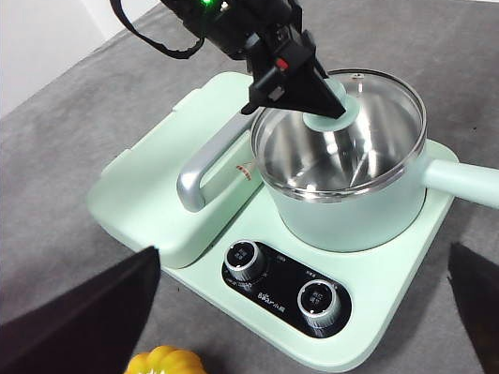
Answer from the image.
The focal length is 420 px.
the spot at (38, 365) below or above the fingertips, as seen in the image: Below
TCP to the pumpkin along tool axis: 0.17 meters
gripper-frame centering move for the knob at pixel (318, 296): Right 0.01 meters, down 0.16 meters
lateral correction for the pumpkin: Left
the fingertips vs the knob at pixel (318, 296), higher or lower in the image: Higher
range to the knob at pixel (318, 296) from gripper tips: 0.24 meters
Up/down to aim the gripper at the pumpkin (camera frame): Down
